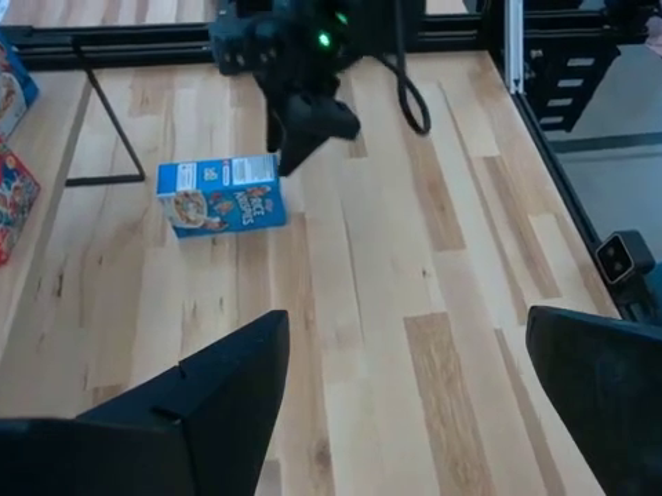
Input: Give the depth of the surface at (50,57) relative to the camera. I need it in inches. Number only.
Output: 26.4
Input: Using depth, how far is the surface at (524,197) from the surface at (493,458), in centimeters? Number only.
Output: 31.7
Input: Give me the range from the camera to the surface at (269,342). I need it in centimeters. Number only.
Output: 9.1
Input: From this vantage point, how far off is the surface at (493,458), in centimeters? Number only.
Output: 38.2
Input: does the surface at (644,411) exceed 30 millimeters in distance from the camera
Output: yes
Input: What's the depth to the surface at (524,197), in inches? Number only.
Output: 21.5
